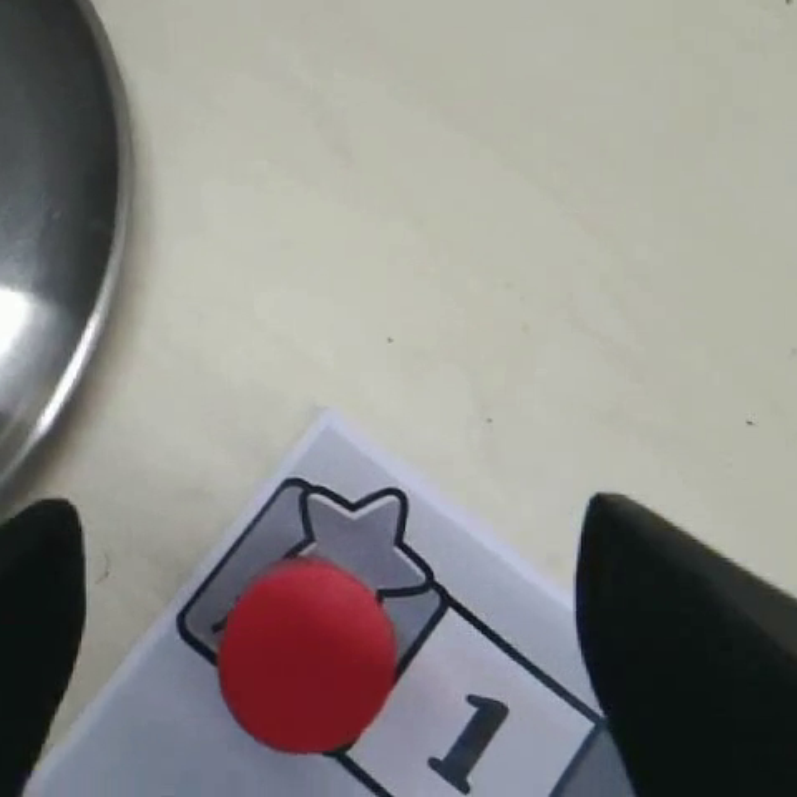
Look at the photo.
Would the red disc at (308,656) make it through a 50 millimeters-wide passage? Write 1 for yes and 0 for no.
1

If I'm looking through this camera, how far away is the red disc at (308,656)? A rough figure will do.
About 15 centimeters from the camera.

